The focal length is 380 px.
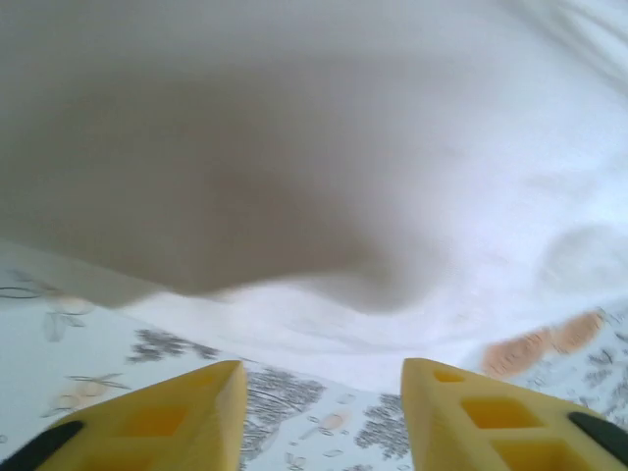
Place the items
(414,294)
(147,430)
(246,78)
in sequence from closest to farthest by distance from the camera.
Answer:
(147,430) → (246,78) → (414,294)

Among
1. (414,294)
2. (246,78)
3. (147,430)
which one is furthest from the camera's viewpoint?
(414,294)

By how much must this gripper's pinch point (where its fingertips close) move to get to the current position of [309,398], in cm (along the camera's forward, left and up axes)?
(6.2, 0.5, -3.2)

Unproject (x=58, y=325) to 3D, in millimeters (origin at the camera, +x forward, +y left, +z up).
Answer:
(108, 74, -26)

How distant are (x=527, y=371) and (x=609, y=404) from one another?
105 mm

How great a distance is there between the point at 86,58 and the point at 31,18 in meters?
0.011

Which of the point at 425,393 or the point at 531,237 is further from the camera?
the point at 531,237

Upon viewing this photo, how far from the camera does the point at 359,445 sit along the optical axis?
7.13 inches

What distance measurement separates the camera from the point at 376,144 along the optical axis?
0.378 ft

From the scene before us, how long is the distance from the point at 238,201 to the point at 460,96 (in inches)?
2.94

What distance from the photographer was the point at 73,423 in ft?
0.209

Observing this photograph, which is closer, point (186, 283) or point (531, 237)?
point (186, 283)

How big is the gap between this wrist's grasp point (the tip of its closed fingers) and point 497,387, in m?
0.039

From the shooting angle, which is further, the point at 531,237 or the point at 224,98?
the point at 531,237

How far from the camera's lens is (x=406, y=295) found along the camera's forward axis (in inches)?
5.79

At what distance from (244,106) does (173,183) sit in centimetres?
2.8

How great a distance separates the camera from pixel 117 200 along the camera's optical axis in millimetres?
99

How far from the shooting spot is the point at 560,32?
4.65 inches

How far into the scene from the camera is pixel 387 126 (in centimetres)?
11.3

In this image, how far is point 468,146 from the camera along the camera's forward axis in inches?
4.95

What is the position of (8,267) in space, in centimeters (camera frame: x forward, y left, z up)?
(9.8, 8.0, -0.8)

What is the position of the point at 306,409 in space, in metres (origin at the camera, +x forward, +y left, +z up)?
(0.158, 0.004, -0.072)

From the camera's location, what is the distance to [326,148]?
11.1 centimetres

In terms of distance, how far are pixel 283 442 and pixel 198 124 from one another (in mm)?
134

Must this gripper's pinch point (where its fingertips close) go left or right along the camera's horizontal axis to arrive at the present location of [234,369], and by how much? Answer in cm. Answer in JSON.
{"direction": "left", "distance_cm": 2.0}

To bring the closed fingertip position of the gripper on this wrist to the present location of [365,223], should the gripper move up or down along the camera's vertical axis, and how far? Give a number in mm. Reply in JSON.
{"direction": "up", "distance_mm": 39}

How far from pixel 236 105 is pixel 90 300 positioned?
2.72 inches
